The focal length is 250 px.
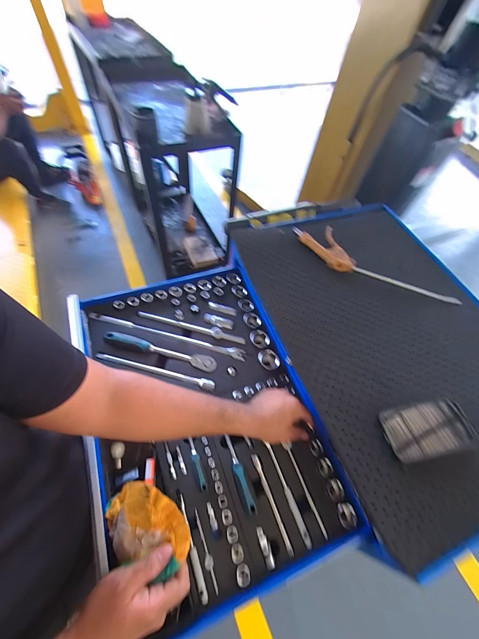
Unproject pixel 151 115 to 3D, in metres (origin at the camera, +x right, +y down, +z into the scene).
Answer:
(-0.379, -0.869, 1.115)

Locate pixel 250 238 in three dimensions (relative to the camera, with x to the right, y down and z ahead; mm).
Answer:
(26, -193, 617)

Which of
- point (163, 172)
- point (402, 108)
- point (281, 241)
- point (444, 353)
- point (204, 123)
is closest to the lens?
point (444, 353)

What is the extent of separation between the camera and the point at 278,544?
0.38m

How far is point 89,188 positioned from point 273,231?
87.49 inches

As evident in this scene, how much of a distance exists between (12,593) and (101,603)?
0.310 ft

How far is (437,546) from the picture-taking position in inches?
13.38

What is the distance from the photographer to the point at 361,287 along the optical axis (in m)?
0.58

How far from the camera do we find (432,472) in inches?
14.98

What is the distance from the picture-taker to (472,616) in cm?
133.5

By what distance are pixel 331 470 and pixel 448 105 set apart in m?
1.31

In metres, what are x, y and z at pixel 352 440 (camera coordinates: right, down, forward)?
(0.181, 0.195, 0.398)

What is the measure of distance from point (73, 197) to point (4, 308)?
2.62 m

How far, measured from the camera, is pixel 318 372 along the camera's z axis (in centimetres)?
45.7

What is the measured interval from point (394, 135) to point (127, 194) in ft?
6.60

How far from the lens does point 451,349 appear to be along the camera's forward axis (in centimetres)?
52.1

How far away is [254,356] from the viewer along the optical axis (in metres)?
0.55

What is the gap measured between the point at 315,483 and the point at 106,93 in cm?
180.1

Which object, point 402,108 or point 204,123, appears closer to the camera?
point 402,108

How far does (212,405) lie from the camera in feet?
1.28

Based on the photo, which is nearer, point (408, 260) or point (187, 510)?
point (187, 510)

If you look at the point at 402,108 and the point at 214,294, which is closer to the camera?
the point at 214,294

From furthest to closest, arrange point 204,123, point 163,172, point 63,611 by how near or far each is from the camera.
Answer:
point 163,172 > point 204,123 > point 63,611
